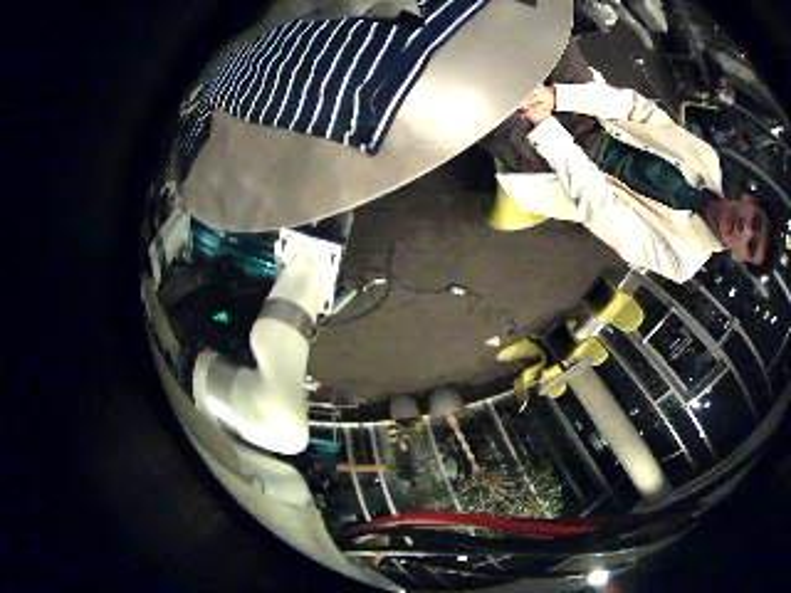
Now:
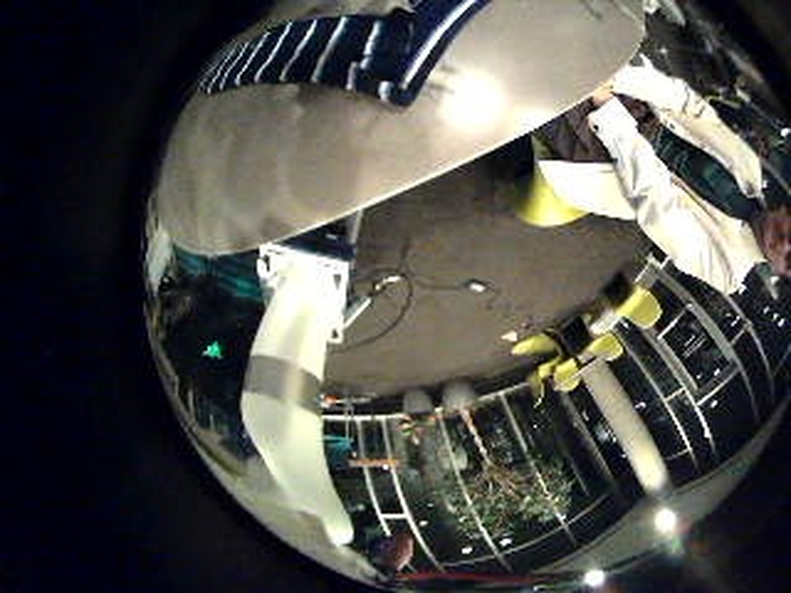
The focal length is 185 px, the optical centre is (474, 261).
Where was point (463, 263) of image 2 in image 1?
[444, 267]
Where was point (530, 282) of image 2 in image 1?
[509, 287]
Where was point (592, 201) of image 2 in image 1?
[545, 206]
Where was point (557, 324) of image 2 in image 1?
[541, 331]
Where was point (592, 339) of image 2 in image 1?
[576, 345]
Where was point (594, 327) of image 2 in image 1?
[579, 334]
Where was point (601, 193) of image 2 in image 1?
[552, 199]
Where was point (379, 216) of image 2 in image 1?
[365, 220]
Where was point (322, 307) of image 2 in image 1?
[319, 278]
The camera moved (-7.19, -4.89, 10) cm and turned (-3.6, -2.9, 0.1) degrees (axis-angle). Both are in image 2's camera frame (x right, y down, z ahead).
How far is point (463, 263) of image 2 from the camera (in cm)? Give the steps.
Match in image 1: (444, 267)
Lens distortion: small
Without the rotation = (444, 267) rotated by (3.6, 2.9, -0.1) degrees = (454, 255)
Disparity in x = 454 - 463 = -9 px, too small to triangulate
Estimated depth ≈ 118.5 cm
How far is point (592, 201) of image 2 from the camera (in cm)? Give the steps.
Match in image 1: (545, 206)
Lens distortion: too large to triangulate
Estimated depth ≈ 47.8 cm
